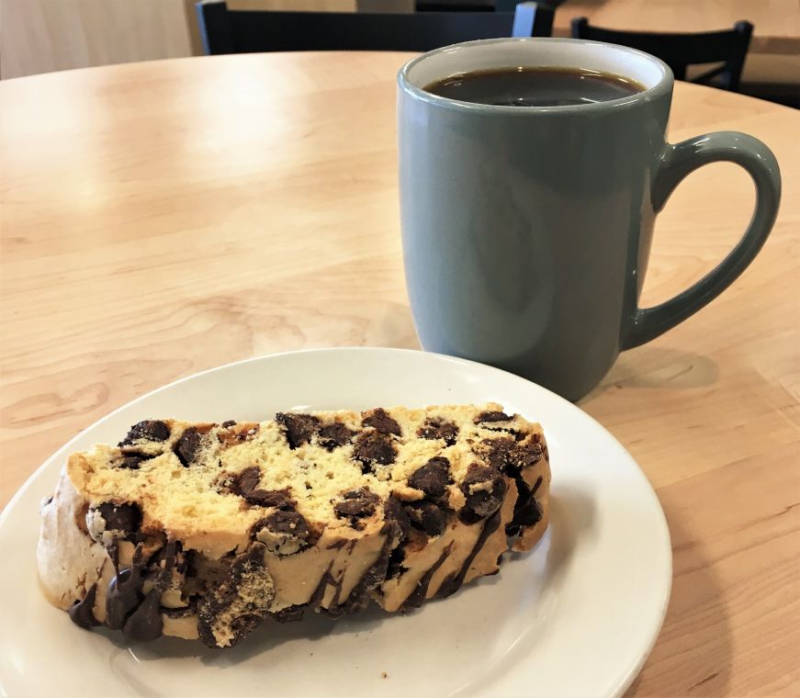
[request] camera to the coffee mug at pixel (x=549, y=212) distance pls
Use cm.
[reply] About 34.9 cm
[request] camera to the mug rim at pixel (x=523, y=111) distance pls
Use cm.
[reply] About 33.4 cm
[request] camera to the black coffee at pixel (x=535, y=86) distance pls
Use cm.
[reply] About 37.5 cm
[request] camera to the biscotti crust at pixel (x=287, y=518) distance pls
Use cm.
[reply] About 30.6 cm
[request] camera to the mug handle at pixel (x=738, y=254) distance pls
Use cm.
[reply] About 37.3 cm
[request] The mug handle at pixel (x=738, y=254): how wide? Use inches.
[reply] About 1.4 in
